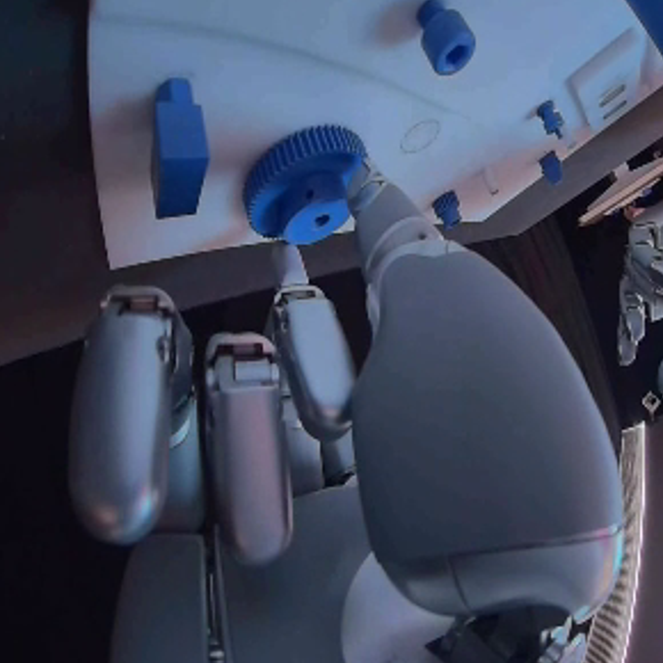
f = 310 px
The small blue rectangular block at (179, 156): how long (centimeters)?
3.1 centimeters
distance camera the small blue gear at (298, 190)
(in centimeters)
11.8 centimeters
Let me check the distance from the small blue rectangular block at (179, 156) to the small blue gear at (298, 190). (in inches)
2.3 inches
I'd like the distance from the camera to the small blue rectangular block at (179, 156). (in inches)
2.4 inches
